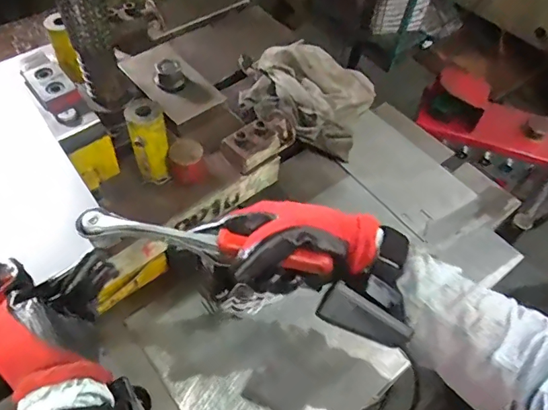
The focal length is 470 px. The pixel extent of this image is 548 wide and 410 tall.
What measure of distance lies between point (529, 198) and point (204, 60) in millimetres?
848

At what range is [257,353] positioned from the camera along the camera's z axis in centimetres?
58.4

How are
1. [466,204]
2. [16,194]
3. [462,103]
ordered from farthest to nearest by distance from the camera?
1. [462,103]
2. [466,204]
3. [16,194]

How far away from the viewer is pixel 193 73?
0.641 m

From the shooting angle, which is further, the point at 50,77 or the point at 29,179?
the point at 50,77

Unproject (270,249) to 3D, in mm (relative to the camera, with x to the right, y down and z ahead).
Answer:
(-3, 34, 358)

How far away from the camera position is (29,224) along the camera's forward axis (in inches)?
16.41

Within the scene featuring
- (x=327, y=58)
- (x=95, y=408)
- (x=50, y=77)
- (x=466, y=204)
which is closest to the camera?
(x=95, y=408)

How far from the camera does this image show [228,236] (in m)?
0.374

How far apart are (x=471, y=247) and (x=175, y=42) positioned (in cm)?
65.6

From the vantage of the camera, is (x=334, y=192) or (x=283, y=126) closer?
(x=283, y=126)

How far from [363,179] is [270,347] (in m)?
0.314

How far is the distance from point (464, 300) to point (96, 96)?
1.502 feet

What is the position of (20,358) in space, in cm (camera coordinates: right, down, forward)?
(-17.8, 10.8, 32.1)

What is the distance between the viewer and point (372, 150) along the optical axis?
78.5 cm

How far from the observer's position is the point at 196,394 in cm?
53.9

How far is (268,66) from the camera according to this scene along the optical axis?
81.2cm

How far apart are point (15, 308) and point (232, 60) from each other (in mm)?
689

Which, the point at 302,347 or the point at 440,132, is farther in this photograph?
the point at 440,132

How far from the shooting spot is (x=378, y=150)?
2.586 ft

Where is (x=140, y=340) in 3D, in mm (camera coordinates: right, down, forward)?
(-166, 169, 574)

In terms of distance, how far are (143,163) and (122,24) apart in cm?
29.1

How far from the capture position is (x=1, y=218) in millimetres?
418
